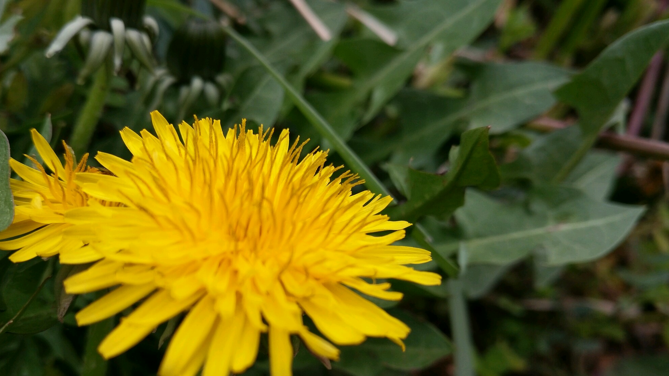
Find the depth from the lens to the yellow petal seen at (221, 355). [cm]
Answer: 5.9
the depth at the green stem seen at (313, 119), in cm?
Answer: 9.4
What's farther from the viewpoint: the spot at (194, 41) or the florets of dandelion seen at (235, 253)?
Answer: spot at (194, 41)
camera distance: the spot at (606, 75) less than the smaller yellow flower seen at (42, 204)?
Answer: No.
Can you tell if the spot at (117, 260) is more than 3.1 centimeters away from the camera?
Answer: Yes.
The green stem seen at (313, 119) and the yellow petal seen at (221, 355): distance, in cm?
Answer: 4.5
